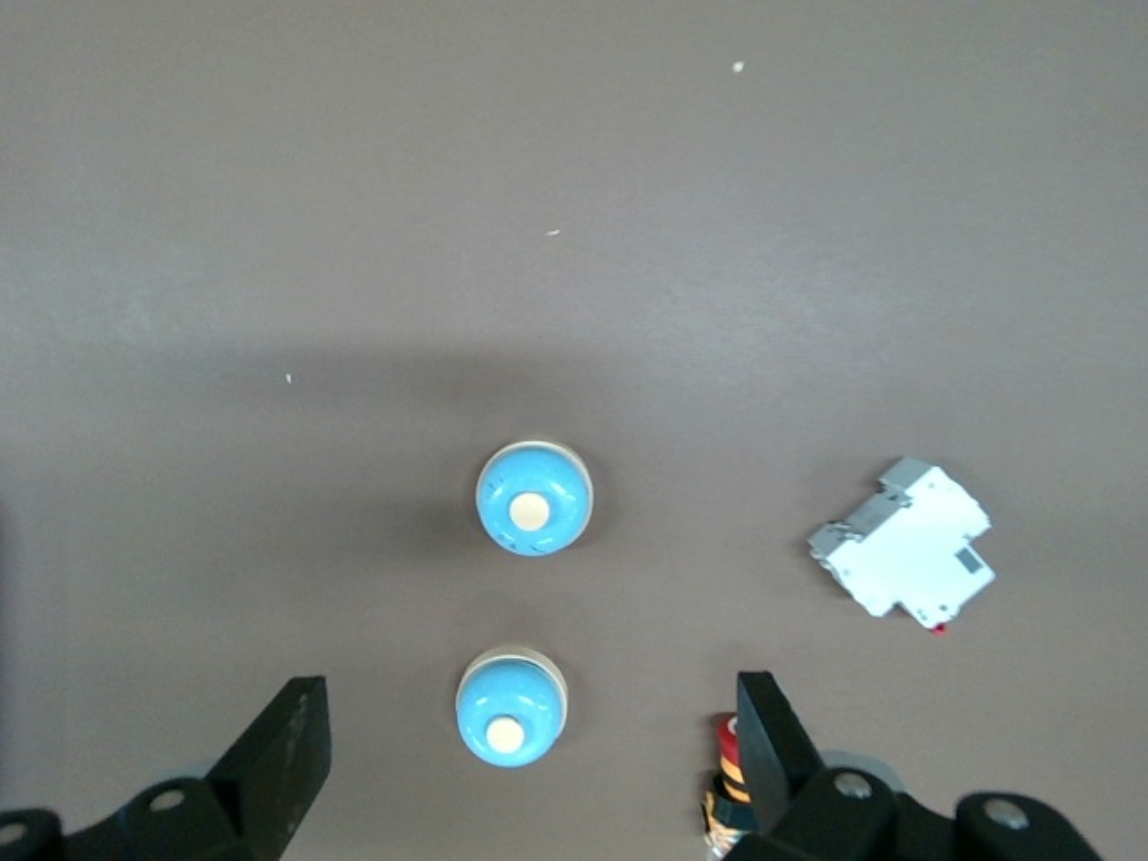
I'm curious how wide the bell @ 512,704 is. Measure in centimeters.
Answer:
I'd estimate 6.1 cm.
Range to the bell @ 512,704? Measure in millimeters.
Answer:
Close to 369 mm.
